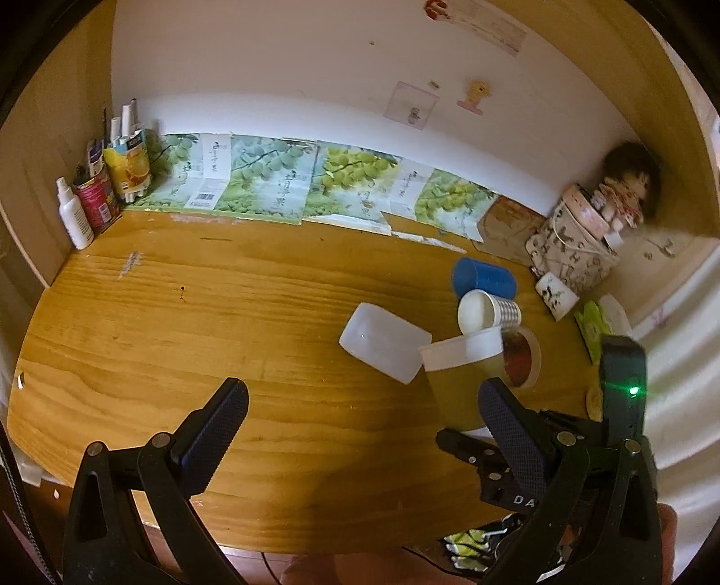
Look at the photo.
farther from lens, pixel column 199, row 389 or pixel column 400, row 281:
Pixel column 400, row 281
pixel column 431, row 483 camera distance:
10 in
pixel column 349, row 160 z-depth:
17 in
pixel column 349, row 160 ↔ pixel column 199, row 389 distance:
16 in
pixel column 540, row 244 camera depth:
21 in
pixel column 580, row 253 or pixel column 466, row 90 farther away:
Pixel column 580, row 253
